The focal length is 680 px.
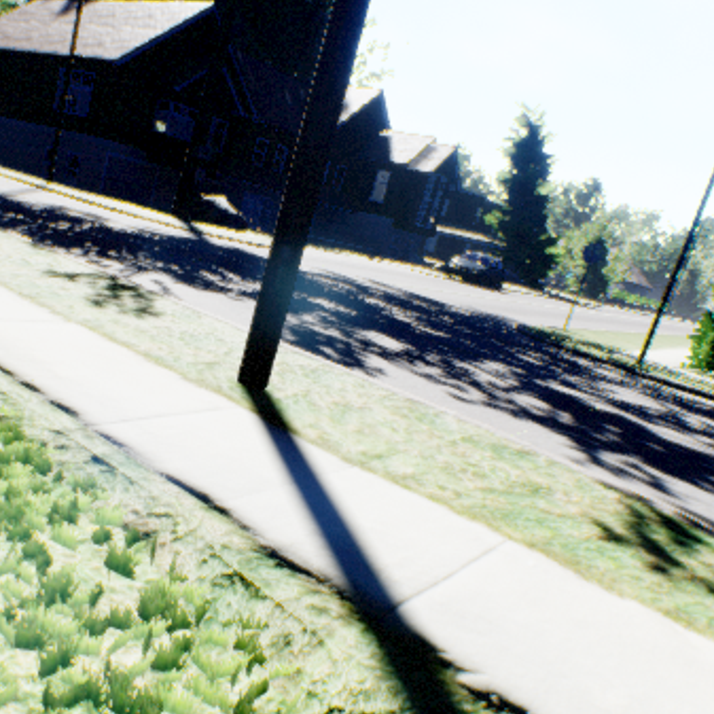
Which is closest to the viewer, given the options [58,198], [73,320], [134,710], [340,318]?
[134,710]

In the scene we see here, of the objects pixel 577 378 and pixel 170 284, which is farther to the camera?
pixel 577 378

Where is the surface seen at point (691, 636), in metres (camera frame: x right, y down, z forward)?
(1.27, 1.10, 2.95)

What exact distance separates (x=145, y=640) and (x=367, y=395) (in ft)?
11.9

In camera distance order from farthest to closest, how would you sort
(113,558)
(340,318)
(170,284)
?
(340,318) > (170,284) > (113,558)

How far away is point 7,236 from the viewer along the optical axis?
831 centimetres

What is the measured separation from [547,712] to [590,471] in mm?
3498

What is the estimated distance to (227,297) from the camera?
9.10m

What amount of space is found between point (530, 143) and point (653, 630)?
61.1m

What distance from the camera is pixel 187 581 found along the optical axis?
7.31 ft

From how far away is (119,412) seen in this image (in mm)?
3382

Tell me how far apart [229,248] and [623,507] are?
14.4 metres

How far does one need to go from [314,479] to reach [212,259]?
11000 mm

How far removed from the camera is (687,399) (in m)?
12.1

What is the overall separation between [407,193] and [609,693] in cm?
4470

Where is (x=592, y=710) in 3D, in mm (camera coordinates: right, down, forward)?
(679, 1064, 2198)

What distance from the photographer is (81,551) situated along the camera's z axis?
2.23 m

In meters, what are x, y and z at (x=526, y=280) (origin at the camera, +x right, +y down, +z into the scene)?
(13.57, -6.41, 60.80)

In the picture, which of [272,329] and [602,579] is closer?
[602,579]

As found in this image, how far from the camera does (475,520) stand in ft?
11.3

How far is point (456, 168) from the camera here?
155 ft

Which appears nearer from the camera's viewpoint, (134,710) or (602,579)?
(134,710)

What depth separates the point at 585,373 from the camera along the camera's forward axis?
38.2ft
